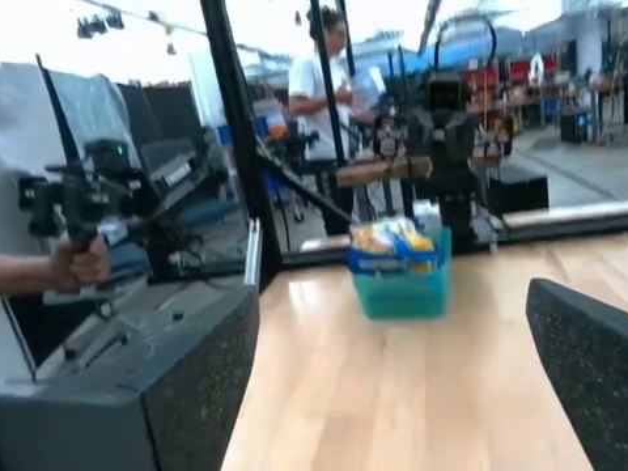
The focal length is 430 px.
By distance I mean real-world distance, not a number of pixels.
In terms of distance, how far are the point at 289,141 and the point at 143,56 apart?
2.67 metres

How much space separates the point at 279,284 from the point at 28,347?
7.065 feet

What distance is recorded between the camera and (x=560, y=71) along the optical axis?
17.528 ft

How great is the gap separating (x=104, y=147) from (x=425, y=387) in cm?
70.6

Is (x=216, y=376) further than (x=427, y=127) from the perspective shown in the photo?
No

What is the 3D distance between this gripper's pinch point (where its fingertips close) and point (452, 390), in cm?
34.4

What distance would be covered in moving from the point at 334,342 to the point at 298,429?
0.508ft

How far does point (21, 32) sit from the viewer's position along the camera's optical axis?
3.33 meters

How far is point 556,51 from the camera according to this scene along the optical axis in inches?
208.11

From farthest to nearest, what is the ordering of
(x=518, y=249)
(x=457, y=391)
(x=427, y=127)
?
(x=518, y=249) > (x=427, y=127) > (x=457, y=391)

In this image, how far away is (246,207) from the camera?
82.2 centimetres

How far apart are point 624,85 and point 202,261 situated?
6407mm

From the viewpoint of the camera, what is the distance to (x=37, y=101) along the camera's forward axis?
8.070 ft

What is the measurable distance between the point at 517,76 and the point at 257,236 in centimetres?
587.4

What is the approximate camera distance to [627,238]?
647mm

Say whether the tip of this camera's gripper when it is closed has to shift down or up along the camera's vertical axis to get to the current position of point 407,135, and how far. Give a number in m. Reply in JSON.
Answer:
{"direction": "up", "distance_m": 0.155}

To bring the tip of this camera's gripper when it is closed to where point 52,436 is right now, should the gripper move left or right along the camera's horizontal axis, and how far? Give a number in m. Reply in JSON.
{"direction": "left", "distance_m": 0.049}

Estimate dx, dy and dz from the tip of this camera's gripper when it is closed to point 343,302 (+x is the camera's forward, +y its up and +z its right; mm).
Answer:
(541, -85, 27)

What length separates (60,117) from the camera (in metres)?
2.61

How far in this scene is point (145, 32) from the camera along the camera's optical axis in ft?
13.93

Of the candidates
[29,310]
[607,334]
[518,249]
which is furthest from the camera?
[29,310]

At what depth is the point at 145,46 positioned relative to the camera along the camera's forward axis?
4.25 metres

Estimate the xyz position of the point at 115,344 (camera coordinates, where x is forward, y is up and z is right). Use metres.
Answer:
(2.342, -0.582, -1.047)

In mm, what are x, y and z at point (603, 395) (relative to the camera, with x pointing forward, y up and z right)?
(72, -29, 53)

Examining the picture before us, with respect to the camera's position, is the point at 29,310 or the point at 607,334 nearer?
the point at 607,334

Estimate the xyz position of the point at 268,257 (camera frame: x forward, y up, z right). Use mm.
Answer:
(833, -42, -85)
